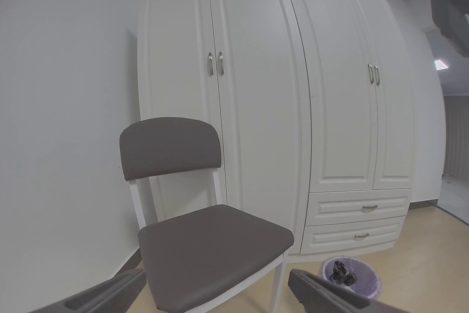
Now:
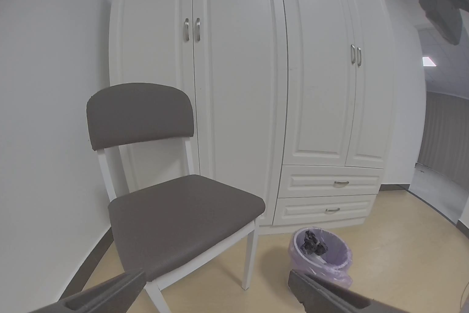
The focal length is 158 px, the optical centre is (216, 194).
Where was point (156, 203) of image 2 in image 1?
[185, 234]
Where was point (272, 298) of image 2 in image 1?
out of view
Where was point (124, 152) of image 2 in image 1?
[154, 182]
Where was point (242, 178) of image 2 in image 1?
[269, 207]
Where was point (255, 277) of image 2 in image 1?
[281, 308]
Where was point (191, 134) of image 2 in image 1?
[219, 165]
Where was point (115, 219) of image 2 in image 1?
[144, 248]
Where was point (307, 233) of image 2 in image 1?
[336, 263]
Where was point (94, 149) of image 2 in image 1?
[126, 179]
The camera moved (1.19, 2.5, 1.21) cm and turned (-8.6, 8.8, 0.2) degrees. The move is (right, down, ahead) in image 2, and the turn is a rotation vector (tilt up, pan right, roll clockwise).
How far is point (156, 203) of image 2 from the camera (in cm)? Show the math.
Same point in image 1: (185, 234)
Lens distortion: small
With the camera's turn undone = (185, 234) rotated by (8.6, -8.8, -0.2) degrees = (160, 211)
Parallax in y = 211 - 203 = 8 px, too small to triangulate
Estimated depth ≈ 44.3 cm
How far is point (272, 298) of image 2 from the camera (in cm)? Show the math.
Same point in image 1: out of view, so can't triangulate
Estimated depth ≈ 57.1 cm
